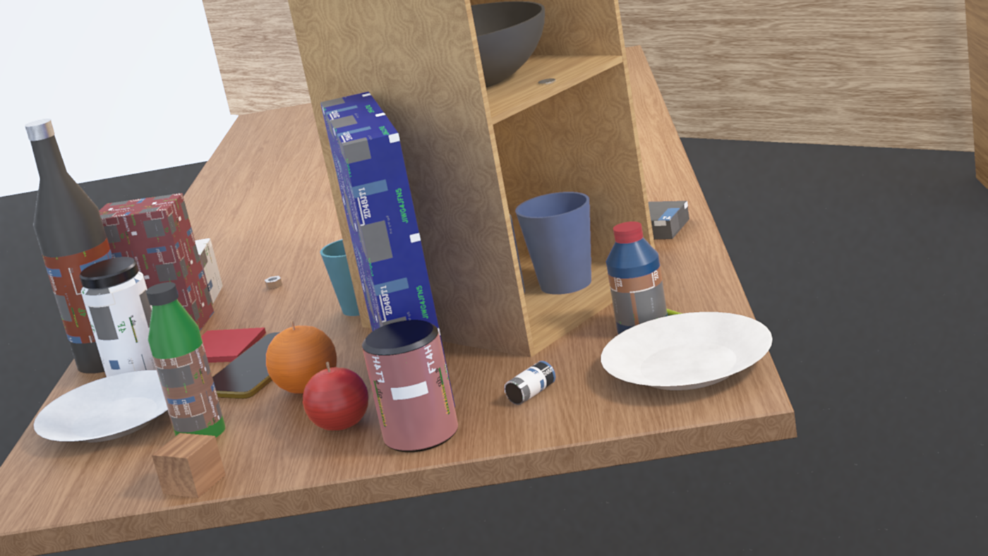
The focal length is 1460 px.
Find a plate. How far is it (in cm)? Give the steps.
Position in the image: (687, 350)
Opposite edges: (602, 363), (771, 339)
Size in the image = sqrt((771 - 602)^2 + (363 - 339)^2) = 171 px
True size ≈ 16.9 cm
Depth = focal length * true size / size in the image = 1460 * 16.9 / 171 = 144.3 cm
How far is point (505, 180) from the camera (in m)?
1.813
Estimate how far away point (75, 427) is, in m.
1.587
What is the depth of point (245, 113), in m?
6.996
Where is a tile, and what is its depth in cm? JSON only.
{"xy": [229, 343], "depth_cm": 173.1}
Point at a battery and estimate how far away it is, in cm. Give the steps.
Position in the image: (529, 382)
Opposite edges: (507, 397), (552, 367)
Size in the image = sqrt((552 - 507)^2 + (397 - 367)^2) = 54 px
True size ≈ 5.5 cm
Depth = focal length * true size / size in the image = 1460 * 5.5 / 54 = 148.7 cm
